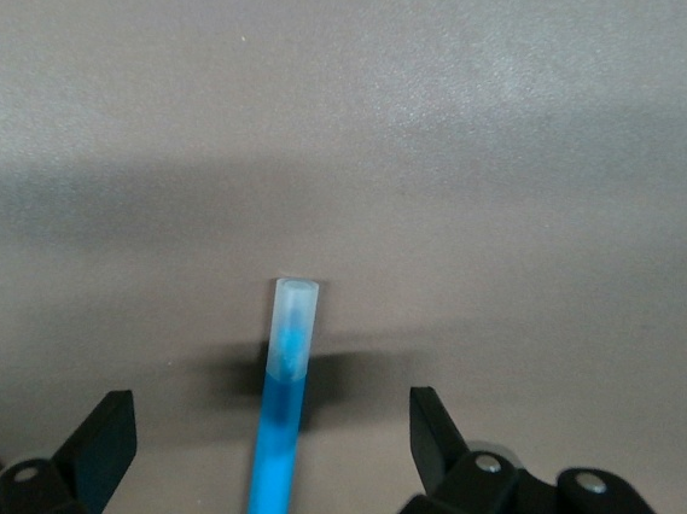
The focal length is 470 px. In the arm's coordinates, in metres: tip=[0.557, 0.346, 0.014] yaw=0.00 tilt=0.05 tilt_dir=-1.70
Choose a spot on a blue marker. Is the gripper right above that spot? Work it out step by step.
Blue marker: pixel (293, 297)
Going straight down, the gripper lands at: (273, 385)
Error right in the image ≈ 0.007 m
Error up in the image ≈ 0.033 m
Image right, in the arm's axes = (cos(yaw), sin(yaw)) = (cos(0.00), sin(0.00)) = (1.000, 0.000)
Image up, in the arm's axes = (-sin(yaw), cos(yaw)) = (0.000, 1.000)
Move = error right · image right + error up · image up = 0.007 · (1.000, 0.000) + 0.033 · (0.000, 1.000) = (0.007, 0.033) m
New position = tip + move = (0.557, 0.346) + (0.007, 0.033) = (0.564, 0.379) m
Length of the move = √(0.007² + 0.033²) = 0.034 m
Lined up (within 0.02 m)? 0.034 ≥ 0.02, so no
